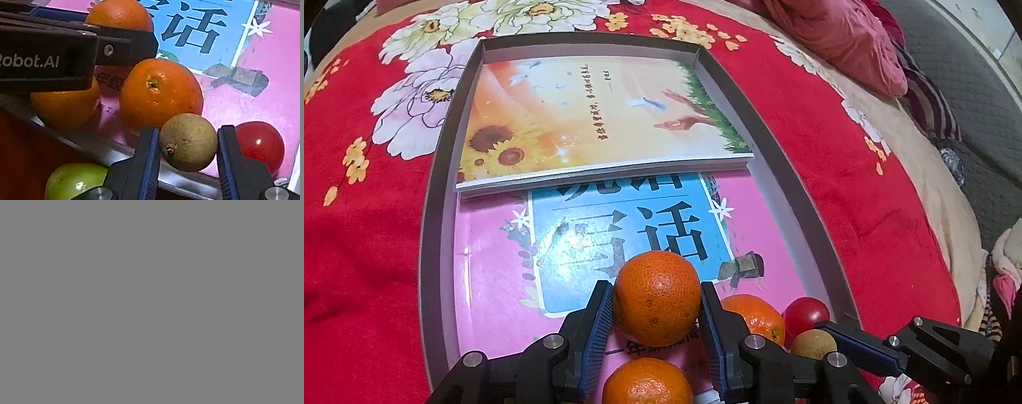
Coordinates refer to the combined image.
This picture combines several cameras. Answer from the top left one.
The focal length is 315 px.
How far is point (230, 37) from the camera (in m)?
0.201
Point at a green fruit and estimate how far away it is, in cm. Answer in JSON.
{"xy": [73, 185], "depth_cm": 11.4}
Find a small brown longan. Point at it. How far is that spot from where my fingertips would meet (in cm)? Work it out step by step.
Where the fingertips would meet: at (192, 140), depth ≈ 12.9 cm
Small brown longan: at (189, 140), depth ≈ 11.1 cm
Forward = object depth - fingertip depth = 11.1 - 12.9 = -1.8 cm
Right of the fingertips ≈ -0.1 cm
Down from the fingertips ≈ -0.5 cm
Distance = √(forward² + right² + down²) = √((-1.8)² + (-0.1)² + (-0.5)²) = 1.9 cm
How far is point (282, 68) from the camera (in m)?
0.183
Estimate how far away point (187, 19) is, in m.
0.214
